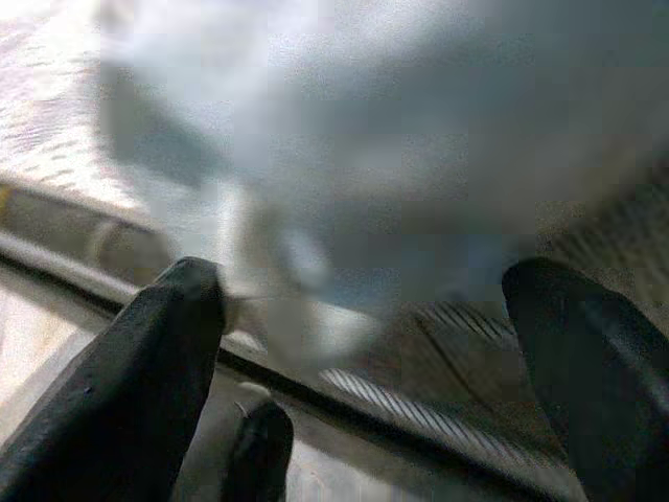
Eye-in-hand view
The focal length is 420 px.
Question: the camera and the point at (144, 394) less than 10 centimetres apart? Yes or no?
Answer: Yes

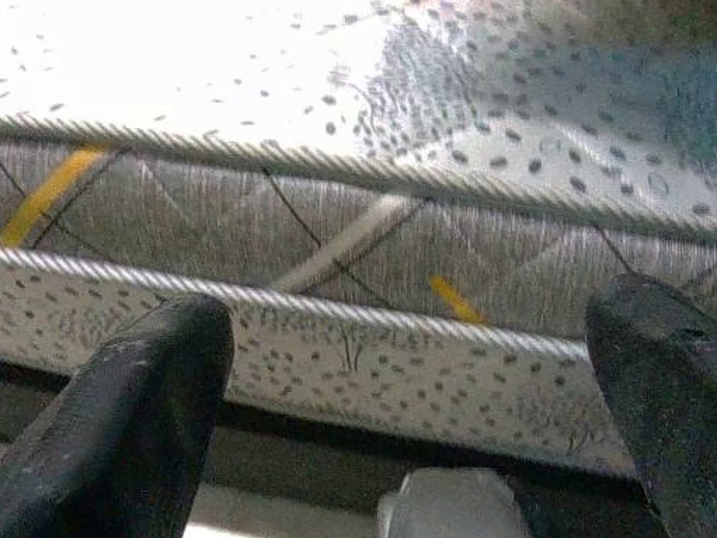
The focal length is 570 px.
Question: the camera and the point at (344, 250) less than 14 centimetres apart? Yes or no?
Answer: No

